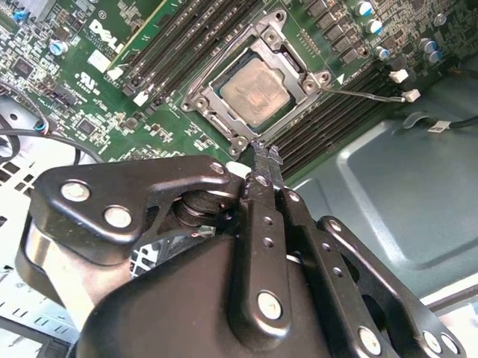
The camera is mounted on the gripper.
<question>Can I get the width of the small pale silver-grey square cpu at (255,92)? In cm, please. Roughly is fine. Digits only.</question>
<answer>4</answer>
